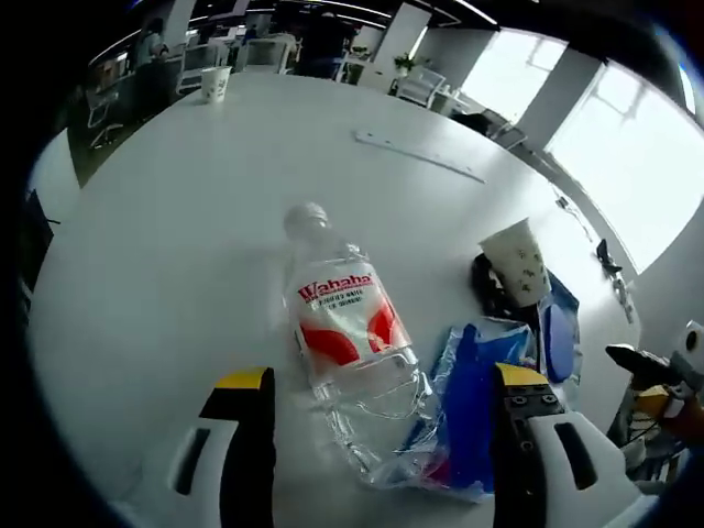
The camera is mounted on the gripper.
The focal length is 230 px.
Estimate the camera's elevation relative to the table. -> 147 mm
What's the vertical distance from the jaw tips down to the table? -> 23 mm
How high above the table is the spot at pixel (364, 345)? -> 55 mm
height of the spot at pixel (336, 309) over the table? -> 54 mm
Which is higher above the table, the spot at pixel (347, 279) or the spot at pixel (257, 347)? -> the spot at pixel (347, 279)
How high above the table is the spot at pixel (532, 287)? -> 43 mm
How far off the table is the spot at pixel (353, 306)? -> 55 mm
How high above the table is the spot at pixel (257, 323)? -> 0 mm
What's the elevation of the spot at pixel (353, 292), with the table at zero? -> 55 mm
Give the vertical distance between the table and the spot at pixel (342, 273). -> 54 mm
